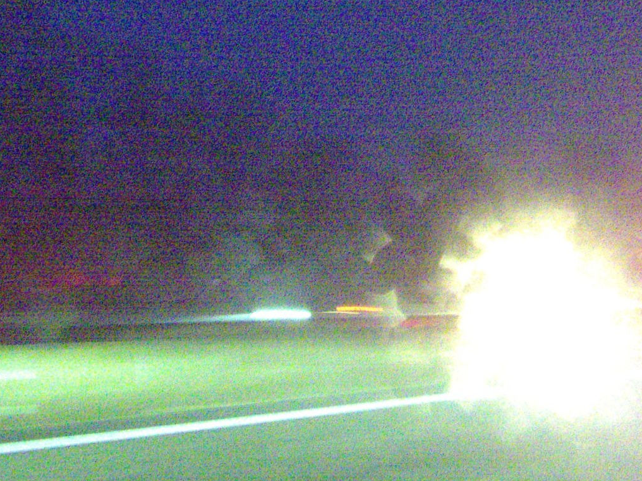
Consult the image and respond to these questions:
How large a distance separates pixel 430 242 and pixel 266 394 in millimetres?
60840

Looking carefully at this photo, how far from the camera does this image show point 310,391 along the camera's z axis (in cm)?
780

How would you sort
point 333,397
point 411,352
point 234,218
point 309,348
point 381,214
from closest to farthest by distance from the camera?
1. point 333,397
2. point 309,348
3. point 411,352
4. point 234,218
5. point 381,214

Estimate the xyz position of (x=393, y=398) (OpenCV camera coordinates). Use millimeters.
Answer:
(904, 1885, 7579)

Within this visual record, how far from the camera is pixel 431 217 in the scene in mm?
67105

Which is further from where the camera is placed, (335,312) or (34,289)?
(34,289)

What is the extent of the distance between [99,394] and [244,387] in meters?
1.67

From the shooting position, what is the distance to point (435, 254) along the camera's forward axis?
2624 inches

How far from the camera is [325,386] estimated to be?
26.0 feet

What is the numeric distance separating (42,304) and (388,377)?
28.0m

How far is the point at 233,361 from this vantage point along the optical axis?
758cm

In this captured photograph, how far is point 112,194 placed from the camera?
37148mm

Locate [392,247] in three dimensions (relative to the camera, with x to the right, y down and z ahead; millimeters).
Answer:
(8251, 781, 71620)

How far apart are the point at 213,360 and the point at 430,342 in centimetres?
338

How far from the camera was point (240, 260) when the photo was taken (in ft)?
194

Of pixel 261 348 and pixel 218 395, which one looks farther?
pixel 261 348

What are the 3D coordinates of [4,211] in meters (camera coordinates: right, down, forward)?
(-24.83, -2.14, 49.78)

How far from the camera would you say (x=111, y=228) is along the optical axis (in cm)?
3732

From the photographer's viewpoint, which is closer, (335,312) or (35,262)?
(335,312)

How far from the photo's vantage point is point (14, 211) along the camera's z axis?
1971 inches

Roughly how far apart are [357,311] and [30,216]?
103 ft

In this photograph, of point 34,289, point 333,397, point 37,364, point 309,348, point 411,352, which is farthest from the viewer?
point 34,289

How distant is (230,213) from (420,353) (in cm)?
5233
